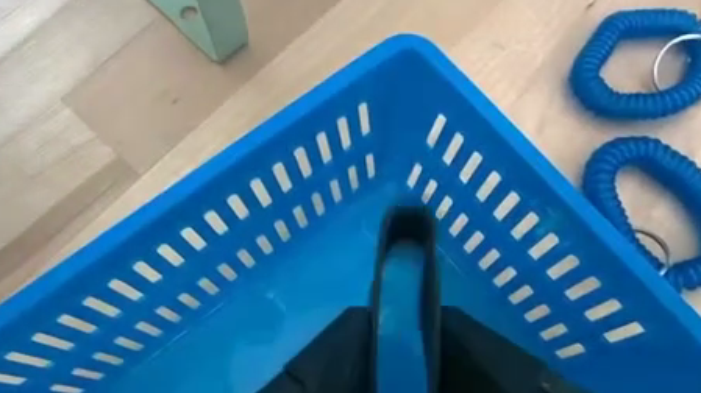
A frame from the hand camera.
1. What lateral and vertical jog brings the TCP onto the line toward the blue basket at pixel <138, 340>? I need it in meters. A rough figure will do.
left: 0.07 and down: 0.02
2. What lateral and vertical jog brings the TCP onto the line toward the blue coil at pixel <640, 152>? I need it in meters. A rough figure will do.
right: 0.09 and up: 0.03
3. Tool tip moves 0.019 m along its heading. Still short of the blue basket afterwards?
Yes.
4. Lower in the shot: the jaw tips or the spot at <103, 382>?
The spot at <103, 382>.
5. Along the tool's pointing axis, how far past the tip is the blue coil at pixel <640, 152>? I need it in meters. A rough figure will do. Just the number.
0.08
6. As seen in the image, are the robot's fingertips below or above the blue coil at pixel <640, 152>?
Below.
